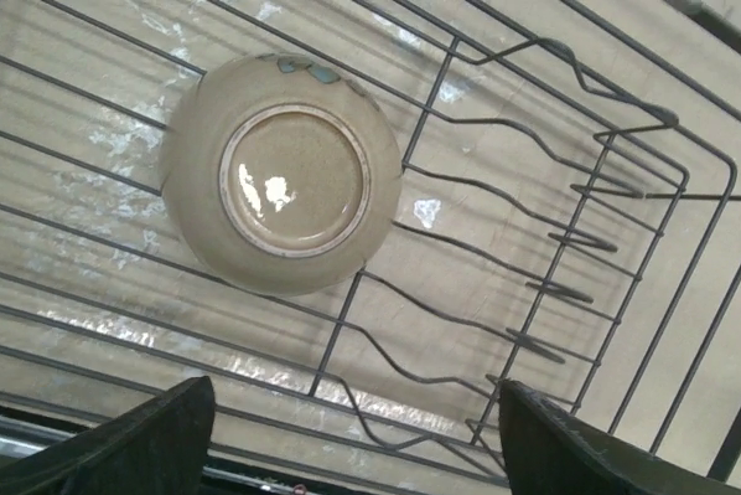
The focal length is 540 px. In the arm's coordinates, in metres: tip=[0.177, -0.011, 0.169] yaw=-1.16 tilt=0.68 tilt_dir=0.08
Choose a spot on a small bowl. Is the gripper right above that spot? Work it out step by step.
Small bowl: pixel (280, 151)
Going straight down, the gripper lands at: (292, 286)
Error right in the picture ≈ -0.012 m
Error up in the picture ≈ 0.068 m
Picture right, in the arm's axes = (cos(yaw), sin(yaw)) = (cos(-1.16), sin(-1.16)) = (0.399, -0.917)
Picture up, in the arm's axes = (-sin(yaw), cos(yaw)) = (0.917, 0.399)
Move = error right × picture right + error up × picture up = -0.012 × (0.399, -0.917) + 0.068 × (0.917, 0.399) = (0.058, 0.038) m
Goal = tip + move = (0.177, -0.011) + (0.058, 0.038) = (0.235, 0.027) m
Length of the move = √(0.058² + 0.038²) = 0.069 m
Lined up (within 0.02 m)? 0.069 ≥ 0.02, so no
